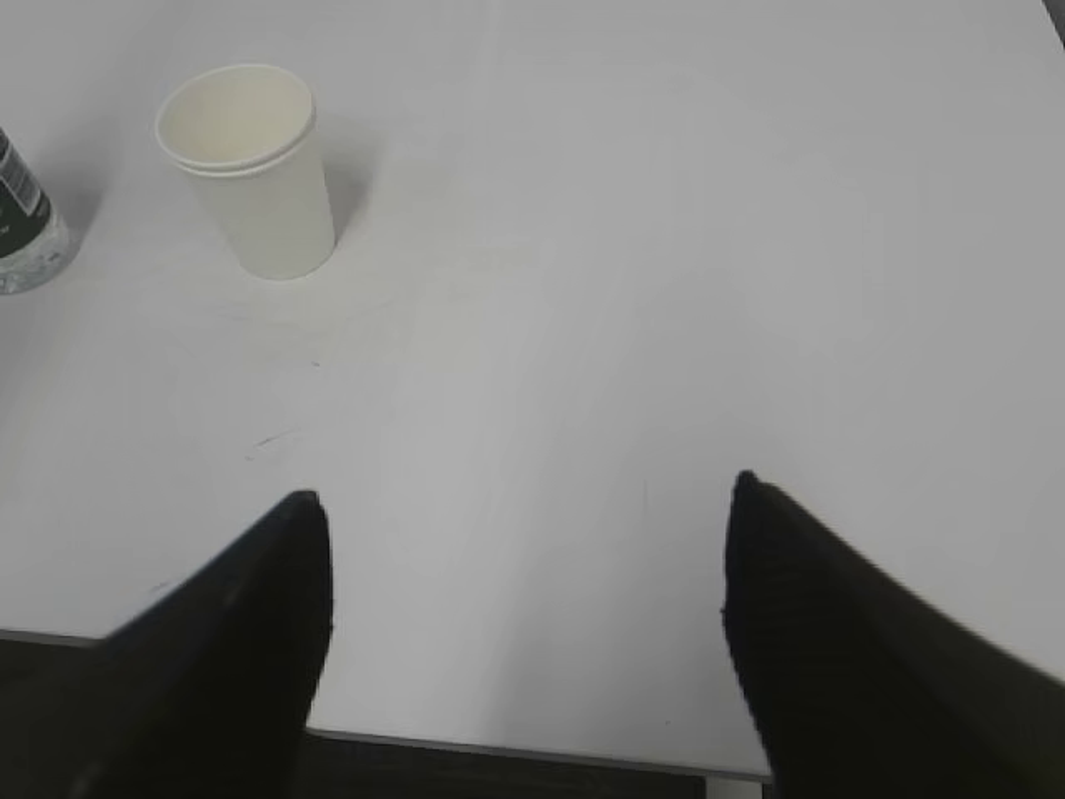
The cup has a width of 6.3 cm.
